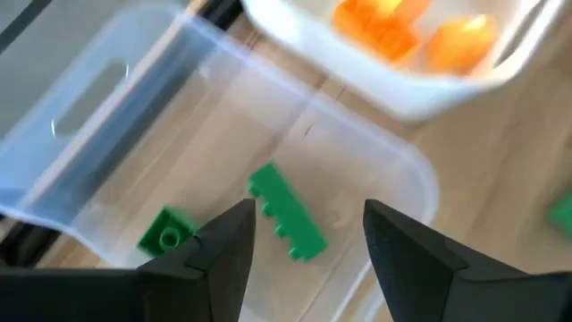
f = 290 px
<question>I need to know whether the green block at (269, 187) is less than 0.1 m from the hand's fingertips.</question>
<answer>Yes.</answer>
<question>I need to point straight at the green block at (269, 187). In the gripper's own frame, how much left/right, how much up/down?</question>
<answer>Left by 0.022 m, down by 0.021 m.</answer>
